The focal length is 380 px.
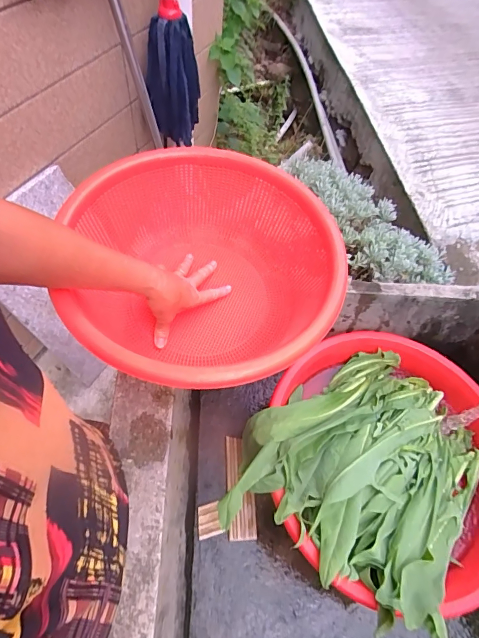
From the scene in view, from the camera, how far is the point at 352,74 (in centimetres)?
187.6

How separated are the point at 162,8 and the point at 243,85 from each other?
1752mm

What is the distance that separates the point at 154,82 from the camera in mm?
1011

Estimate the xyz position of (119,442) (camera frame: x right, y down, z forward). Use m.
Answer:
(-0.155, 0.158, 0.501)

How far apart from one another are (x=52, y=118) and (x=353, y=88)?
155.3 cm

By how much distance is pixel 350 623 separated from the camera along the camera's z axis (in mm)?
624

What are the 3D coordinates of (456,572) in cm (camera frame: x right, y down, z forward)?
(31.7, 37.0, 59.1)

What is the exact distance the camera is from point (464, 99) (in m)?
1.797

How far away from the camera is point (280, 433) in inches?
23.71

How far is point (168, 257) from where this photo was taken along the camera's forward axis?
63.6 centimetres

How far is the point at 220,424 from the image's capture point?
74.1 cm

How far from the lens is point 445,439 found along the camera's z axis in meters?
0.692

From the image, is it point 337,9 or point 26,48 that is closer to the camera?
point 26,48

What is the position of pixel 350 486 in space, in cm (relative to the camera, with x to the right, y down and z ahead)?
(15.8, 23.9, 56.9)

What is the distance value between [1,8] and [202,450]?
855 millimetres

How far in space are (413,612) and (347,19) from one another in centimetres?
271.2

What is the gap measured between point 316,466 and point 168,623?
0.280 metres

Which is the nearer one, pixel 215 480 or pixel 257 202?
pixel 257 202

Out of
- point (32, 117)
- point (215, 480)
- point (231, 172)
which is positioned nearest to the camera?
point (231, 172)

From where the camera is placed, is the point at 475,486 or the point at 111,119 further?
the point at 111,119

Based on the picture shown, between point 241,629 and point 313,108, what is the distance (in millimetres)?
2258

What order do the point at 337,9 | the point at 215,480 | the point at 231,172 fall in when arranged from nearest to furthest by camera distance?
1. the point at 231,172
2. the point at 215,480
3. the point at 337,9

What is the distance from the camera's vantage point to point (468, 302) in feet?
2.264
